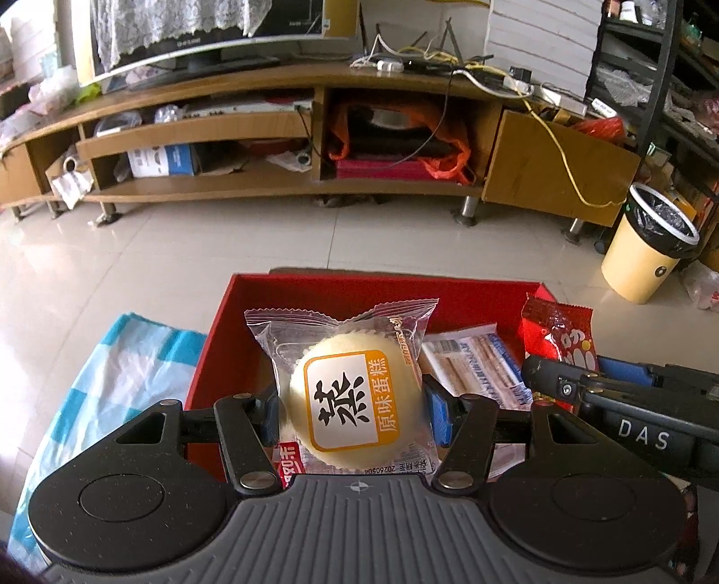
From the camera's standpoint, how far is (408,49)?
2.389 ft

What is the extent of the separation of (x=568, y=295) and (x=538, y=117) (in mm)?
438

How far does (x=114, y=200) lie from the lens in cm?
75.3

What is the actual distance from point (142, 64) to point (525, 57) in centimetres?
115.2

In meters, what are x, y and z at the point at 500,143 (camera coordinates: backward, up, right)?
(-0.635, 0.355, 0.312)

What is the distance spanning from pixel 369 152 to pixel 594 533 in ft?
2.638

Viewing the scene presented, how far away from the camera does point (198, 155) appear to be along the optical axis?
762mm

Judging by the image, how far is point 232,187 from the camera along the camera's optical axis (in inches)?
29.67

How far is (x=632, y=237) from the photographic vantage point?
0.658 meters

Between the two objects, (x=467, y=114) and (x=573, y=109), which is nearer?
(x=573, y=109)

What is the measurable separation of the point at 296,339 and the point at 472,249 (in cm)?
76.4

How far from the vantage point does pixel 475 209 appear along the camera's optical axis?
34.07 inches

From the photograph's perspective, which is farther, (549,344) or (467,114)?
(467,114)

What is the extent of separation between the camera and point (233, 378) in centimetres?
22.8

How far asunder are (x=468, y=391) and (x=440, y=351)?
0.045 metres

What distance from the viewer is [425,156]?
74.1 cm

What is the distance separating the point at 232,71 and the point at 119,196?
467mm

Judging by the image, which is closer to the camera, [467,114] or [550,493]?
[550,493]

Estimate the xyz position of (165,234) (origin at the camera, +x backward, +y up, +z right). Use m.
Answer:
(-0.805, 0.192, -0.535)

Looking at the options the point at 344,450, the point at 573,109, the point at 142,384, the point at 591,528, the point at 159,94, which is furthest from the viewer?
the point at 573,109

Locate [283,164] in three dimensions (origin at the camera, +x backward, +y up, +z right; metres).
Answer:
(-0.829, 0.374, -0.202)

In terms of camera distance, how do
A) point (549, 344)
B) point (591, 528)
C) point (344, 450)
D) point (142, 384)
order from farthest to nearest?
point (142, 384) → point (549, 344) → point (344, 450) → point (591, 528)

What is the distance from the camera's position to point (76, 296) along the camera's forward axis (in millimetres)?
639
